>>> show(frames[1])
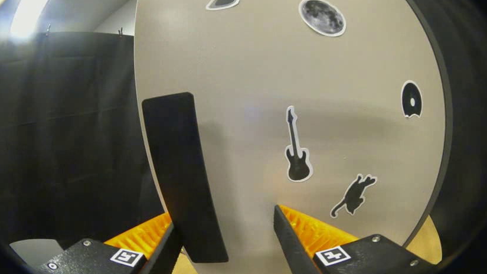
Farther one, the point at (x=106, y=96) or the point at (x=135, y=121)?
the point at (x=135, y=121)
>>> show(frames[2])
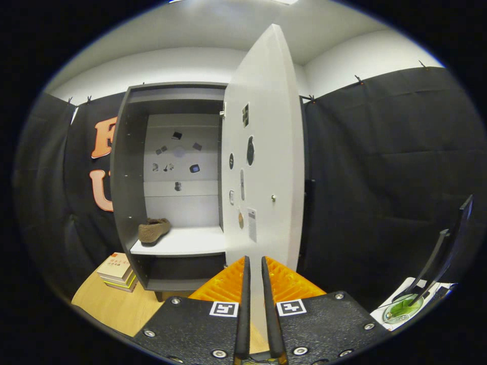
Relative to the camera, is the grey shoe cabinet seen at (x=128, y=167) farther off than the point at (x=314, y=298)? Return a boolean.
true
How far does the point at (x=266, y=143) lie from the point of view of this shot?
7.2in
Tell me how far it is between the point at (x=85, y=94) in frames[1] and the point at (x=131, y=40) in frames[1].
22.0in
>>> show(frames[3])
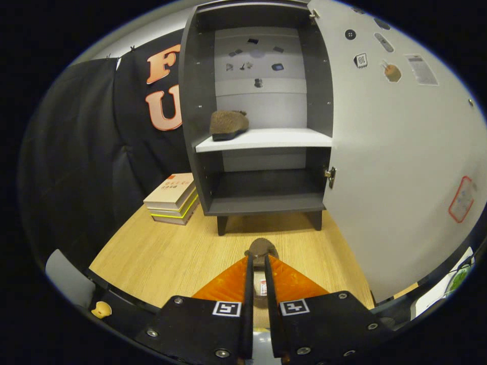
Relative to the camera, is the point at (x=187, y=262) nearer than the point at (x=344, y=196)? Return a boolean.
false
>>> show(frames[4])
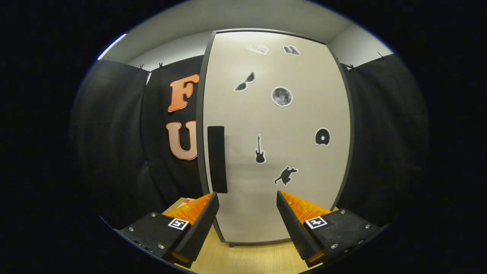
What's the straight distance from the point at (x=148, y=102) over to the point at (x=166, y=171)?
26.8in
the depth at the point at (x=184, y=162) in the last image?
32.2in
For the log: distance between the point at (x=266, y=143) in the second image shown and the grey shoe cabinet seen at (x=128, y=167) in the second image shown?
19.7in
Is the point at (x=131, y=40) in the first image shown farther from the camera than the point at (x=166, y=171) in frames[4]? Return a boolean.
true
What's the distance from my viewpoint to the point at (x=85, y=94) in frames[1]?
27.9in
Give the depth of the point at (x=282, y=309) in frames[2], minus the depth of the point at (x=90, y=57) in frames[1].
-25.9in
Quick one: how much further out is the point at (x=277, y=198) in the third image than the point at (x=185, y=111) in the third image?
5.5in
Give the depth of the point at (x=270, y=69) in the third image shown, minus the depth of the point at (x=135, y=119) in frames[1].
-18.8in
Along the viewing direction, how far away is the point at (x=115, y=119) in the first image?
33.9in
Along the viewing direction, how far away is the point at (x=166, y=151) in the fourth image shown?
31.8in
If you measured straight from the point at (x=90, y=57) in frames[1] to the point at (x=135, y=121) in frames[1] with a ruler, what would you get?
20.1in
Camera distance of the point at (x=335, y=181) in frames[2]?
34.9in
